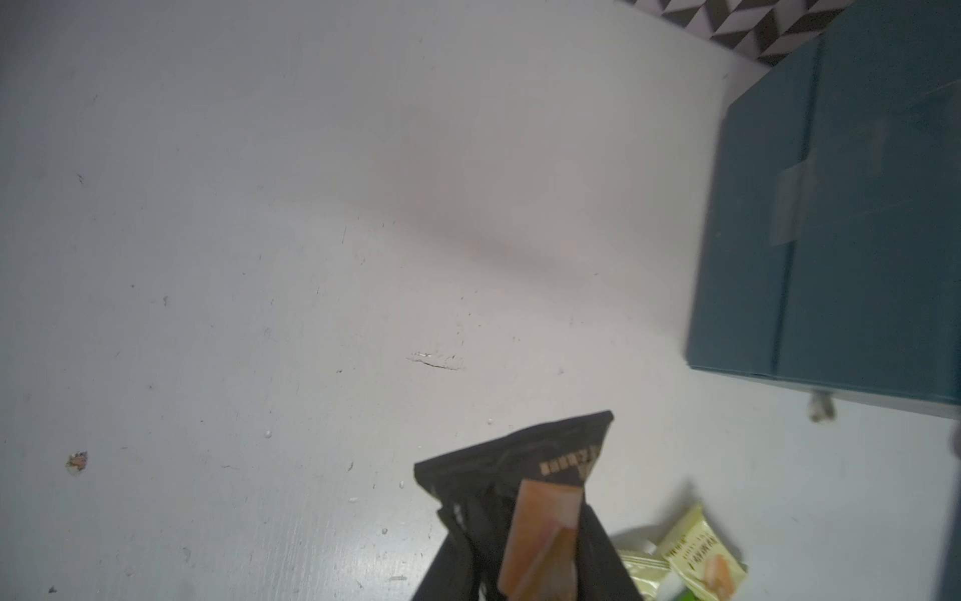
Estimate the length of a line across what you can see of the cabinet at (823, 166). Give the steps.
True size: about 29.5 cm
Edges: (823, 32), (823, 415)
Size in pixels = 415 - 32 = 383 px
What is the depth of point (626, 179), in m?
0.28
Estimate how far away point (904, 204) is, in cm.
15.5
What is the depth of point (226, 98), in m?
0.22
